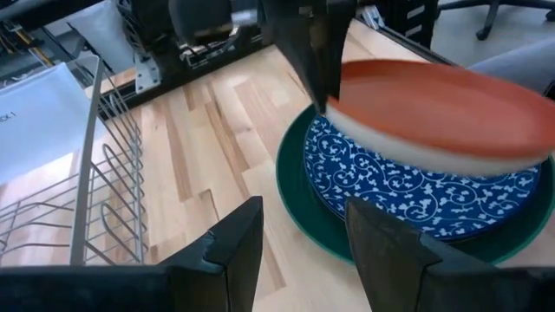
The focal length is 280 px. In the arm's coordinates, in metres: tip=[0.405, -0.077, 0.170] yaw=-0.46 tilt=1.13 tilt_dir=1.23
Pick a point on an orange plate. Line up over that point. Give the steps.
Orange plate: pixel (457, 111)
Where the gripper would land: below the image
Offset right in the image ≈ 0.127 m
Offset up in the image ≈ 0.136 m
Image right, in the arm's axes = (cos(yaw), sin(yaw)) = (cos(-0.46), sin(-0.46)) = (0.896, -0.444)
Image up, in the arm's axes = (-sin(yaw), cos(yaw)) = (0.444, 0.896)
Move = offset right · image right + offset up · image up = 0.127 · (0.896, -0.444) + 0.136 · (0.444, 0.896) = (0.174, 0.065) m
New position = tip + move = (0.405, -0.077) + (0.174, 0.065) = (0.579, -0.012) m
Distance to move = √(0.174² + 0.065²) = 0.186 m
Lined up before moving (within 0.02 m)? 0.186 ≥ 0.02, so no
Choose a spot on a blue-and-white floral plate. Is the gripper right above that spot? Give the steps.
Blue-and-white floral plate: pixel (453, 206)
Where the gripper would land: below the image
Offset right in the image ≈ 0.104 m
Offset up in the image ≈ 0.068 m
Image right, in the arm's axes = (cos(yaw), sin(yaw)) = (cos(-0.46), sin(-0.46)) = (0.896, -0.444)
Image up, in the arm's axes = (-sin(yaw), cos(yaw)) = (0.444, 0.896)
Move = offset right · image right + offset up · image up = 0.104 · (0.896, -0.444) + 0.068 · (0.444, 0.896) = (0.123, 0.015) m
New position = tip + move = (0.405, -0.077) + (0.123, 0.015) = (0.528, -0.062) m
Distance to move = √(0.123² + 0.015²) = 0.124 m
Lined up (within 0.02 m)? 0.124 ≥ 0.02, so no
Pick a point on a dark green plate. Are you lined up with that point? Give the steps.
Dark green plate: pixel (496, 245)
Where the gripper would land: below the image
Offset right in the image ≈ 0.120 m
Offset up in the image ≈ 0.034 m
Image right, in the arm's axes = (cos(yaw), sin(yaw)) = (cos(-0.46), sin(-0.46)) = (0.896, -0.444)
Image up, in the arm's axes = (-sin(yaw), cos(yaw)) = (0.444, 0.896)
Move = offset right · image right + offset up · image up = 0.120 · (0.896, -0.444) + 0.034 · (0.444, 0.896) = (0.123, -0.023) m
New position = tip + move = (0.405, -0.077) + (0.123, -0.023) = (0.528, -0.100) m
Distance to move = √(0.123² + (-0.023)²) = 0.125 m
Lined up (within 0.02 m)? 0.125 ≥ 0.02, so no
